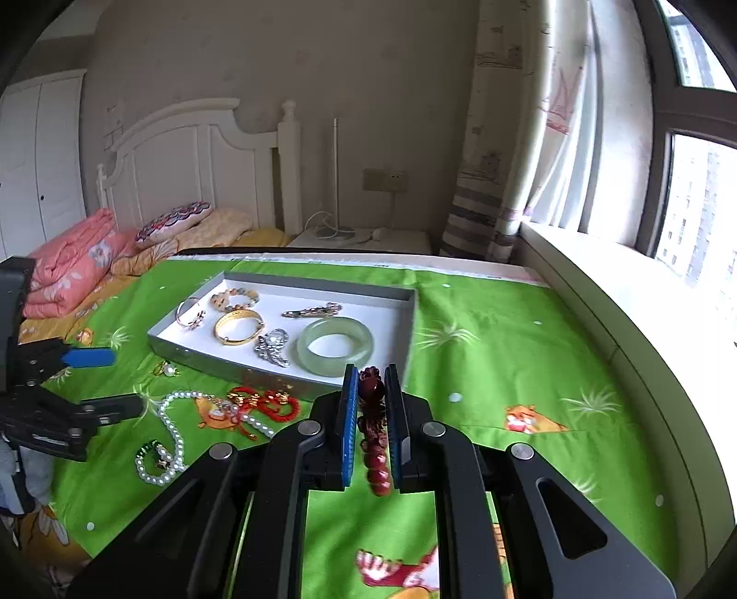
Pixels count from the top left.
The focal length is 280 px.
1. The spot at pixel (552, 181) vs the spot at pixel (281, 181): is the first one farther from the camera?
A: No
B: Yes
A
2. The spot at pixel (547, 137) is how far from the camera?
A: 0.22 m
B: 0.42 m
B
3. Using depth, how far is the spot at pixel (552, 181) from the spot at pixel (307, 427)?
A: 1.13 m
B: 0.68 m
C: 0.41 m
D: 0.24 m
B
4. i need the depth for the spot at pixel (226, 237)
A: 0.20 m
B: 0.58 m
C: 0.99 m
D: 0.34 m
C
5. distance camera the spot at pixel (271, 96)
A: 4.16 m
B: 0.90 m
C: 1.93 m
B
